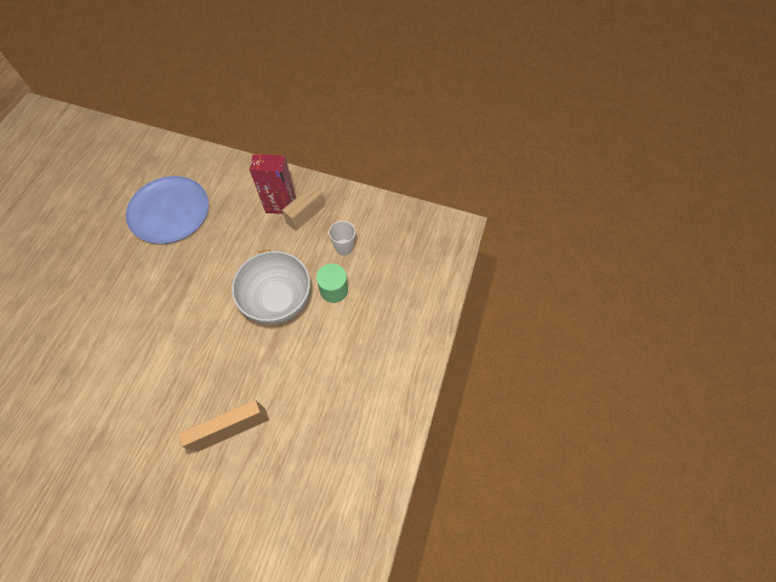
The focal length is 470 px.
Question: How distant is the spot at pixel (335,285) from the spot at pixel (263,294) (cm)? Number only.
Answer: 15.7

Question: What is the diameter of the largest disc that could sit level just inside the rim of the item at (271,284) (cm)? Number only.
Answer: 13.7

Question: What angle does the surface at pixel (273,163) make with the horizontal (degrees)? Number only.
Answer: 0

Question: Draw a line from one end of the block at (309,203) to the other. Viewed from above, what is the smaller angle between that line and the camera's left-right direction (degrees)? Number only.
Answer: 49

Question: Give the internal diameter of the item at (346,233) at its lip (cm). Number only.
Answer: 4.9

